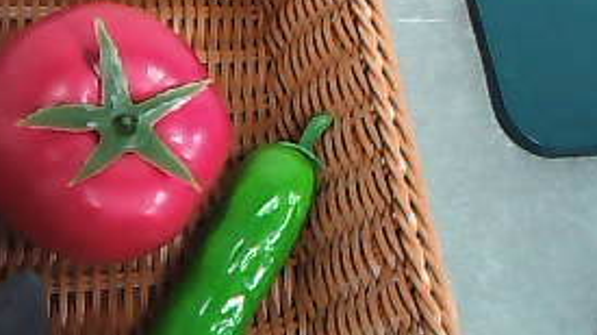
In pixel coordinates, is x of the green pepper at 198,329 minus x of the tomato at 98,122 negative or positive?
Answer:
positive
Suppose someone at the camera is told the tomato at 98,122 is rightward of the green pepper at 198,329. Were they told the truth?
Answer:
no
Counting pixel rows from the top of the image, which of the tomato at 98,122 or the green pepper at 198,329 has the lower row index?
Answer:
the tomato
